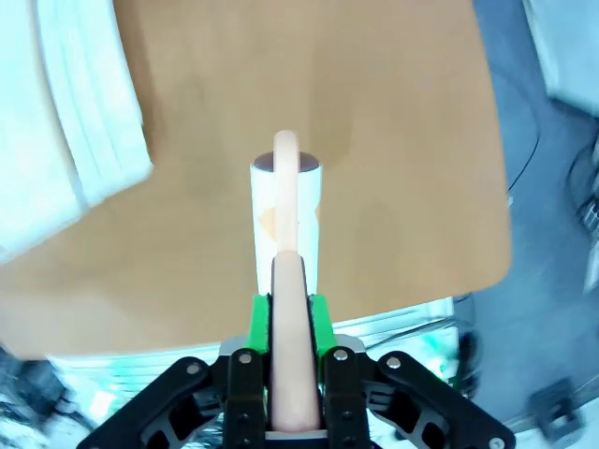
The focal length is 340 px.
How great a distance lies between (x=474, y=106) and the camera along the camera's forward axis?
0.322m

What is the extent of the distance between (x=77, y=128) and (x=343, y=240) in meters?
0.348

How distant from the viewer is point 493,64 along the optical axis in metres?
0.979

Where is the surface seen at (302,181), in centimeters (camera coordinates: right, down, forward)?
(0.2, -3.1, 21.0)

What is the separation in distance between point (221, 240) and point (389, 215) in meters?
0.216

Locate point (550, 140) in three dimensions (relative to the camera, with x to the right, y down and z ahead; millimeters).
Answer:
(998, -356, 1050)

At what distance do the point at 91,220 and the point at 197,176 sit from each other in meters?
0.200

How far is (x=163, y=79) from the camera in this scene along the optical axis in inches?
13.43

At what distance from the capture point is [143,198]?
1.366 feet

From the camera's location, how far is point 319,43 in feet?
1.023

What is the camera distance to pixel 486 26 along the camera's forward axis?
0.921 metres

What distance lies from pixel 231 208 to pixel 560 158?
1.352 m

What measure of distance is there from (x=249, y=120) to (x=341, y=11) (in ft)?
0.509

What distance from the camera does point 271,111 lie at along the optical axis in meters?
0.352

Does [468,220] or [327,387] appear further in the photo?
[468,220]

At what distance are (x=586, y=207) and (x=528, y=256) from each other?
37.1cm

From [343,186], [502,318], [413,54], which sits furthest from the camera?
[502,318]

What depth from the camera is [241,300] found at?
47.5cm

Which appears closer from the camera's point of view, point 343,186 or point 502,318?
point 343,186

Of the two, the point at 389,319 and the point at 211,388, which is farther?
the point at 389,319

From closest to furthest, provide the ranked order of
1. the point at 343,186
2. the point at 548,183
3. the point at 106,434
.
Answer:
1. the point at 106,434
2. the point at 343,186
3. the point at 548,183

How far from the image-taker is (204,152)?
38.1cm

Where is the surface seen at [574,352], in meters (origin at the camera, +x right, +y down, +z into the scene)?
(1.691, 0.754, 1.487)
